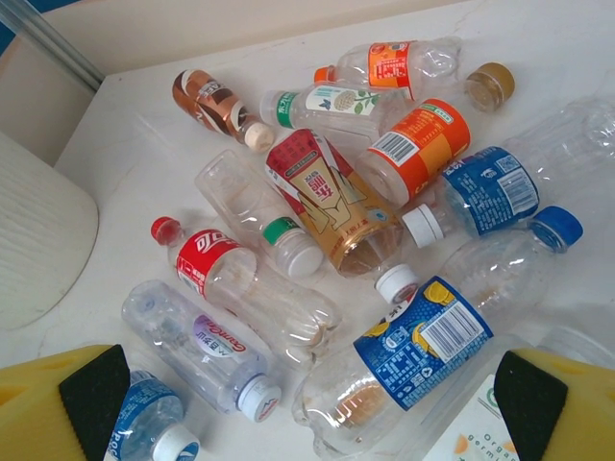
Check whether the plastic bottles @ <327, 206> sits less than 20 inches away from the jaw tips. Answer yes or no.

yes

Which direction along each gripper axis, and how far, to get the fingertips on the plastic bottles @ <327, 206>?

right by 0.6 inches / down by 2.0 inches / forward by 8.5 inches

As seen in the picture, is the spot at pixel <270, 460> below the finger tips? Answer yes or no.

yes

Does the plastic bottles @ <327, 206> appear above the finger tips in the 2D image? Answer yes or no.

yes

